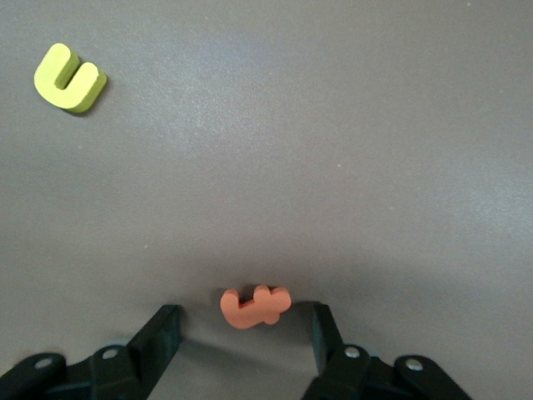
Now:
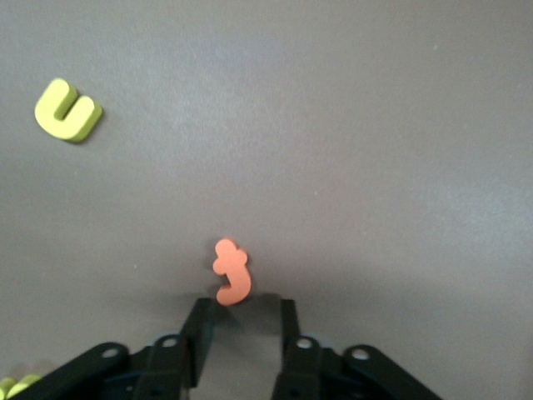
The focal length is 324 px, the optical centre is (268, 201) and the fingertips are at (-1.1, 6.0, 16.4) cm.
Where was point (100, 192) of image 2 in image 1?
[106, 168]
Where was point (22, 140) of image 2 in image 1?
[20, 111]
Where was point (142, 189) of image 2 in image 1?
[152, 163]
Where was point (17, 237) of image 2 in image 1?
[19, 217]
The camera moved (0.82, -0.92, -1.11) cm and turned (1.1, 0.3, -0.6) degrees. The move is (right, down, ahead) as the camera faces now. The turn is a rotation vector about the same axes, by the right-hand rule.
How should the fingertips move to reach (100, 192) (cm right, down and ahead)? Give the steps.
Same point in image 1: (106, 168)
Lens distortion: small
With the camera's turn undone = (106, 168) rotated by (-1.1, -0.3, 0.6) degrees = (104, 172)
Parallax in y = 172 - 192 = -20 px
Pixels from centre = 172 - 201 = -29 px
Depth = (focal length * move down - pixels from centre * move ahead) / parallax = (324 * (-0.92) - (-29) * (-1.11)) / (-20) = (-298.08 - 32.19) / (-20) = -330.27 / (-20) = 16.5 cm
Right of the camera: about -8.7 cm
Down from the camera: about -0.4 cm
From the fingertips = (right, down, depth) - fingertips = (-8.7, -0.4, 16.5) - (-1.1, 6.0, 16.4) = (-7.6, -6.4, 0.1) cm
Is that point where the fingertips would close? no
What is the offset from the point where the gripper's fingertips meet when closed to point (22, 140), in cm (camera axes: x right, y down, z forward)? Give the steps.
Same point in image 1: (20, 111)
Lens distortion: small
With the camera's turn undone = (20, 111) rotated by (-1.1, -0.3, 0.6) degrees = (20, 115)
Parallax in y = 115 - 140 = -25 px
Pixels from centre = 115 - 201 = -86 px
Depth = (focal length * move down - pixels from centre * move ahead) / parallax = (324 * (-0.92) - (-86) * (-1.11)) / (-25) = (-298.08 - 95.46) / (-25) = -393.54 / (-25) = 15.7 cm
Right of the camera: about -12.1 cm
Down from the camera: about -3.0 cm
From the fingertips = (right, down, depth) - fingertips = (-12.1, -3.0, 15.7) - (-1.1, 6.0, 16.4) = (-11.0, -9.0, -0.7) cm
Is that point where the fingertips would close? no
